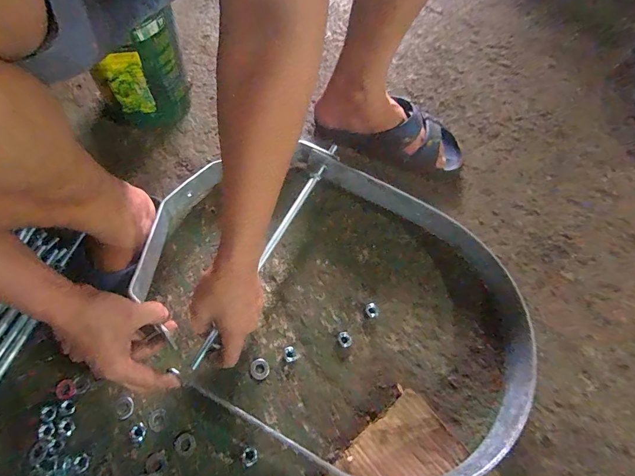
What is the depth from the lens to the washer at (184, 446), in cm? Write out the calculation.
Edges: (184, 432), (184, 456)
Real size parallel to the image plane ≈ 3.0 cm
Size in pixels = 456 − 432 = 24 px
Focal length ≈ 350 px
Distance from the camera = focal length × real size / size in pixels = 350 × 3.0 / 24 = 43.8 cm
